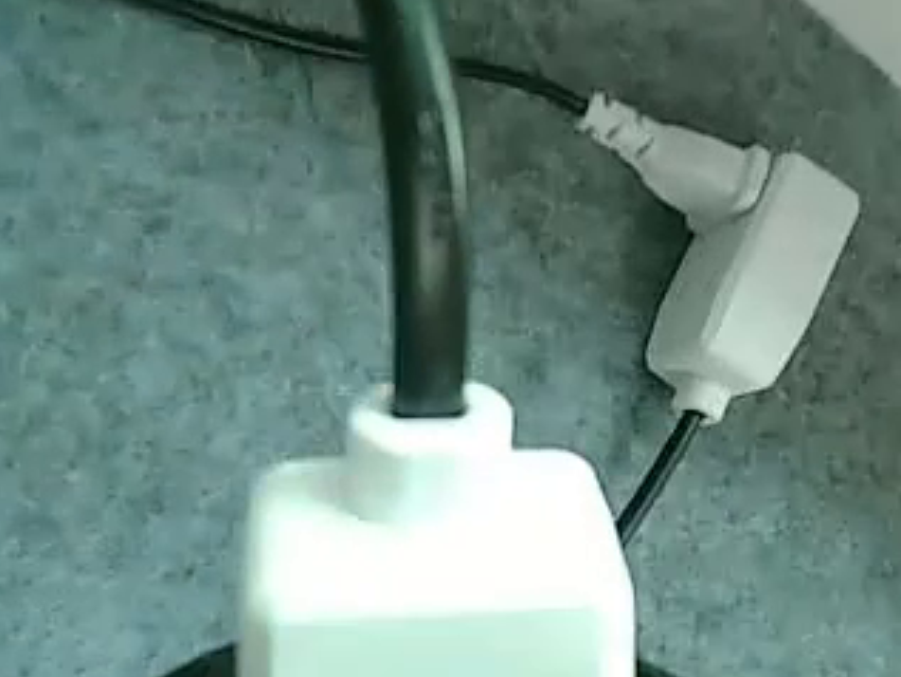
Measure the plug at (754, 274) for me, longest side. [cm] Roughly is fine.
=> 6
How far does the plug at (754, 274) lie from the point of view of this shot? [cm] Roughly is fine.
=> 25
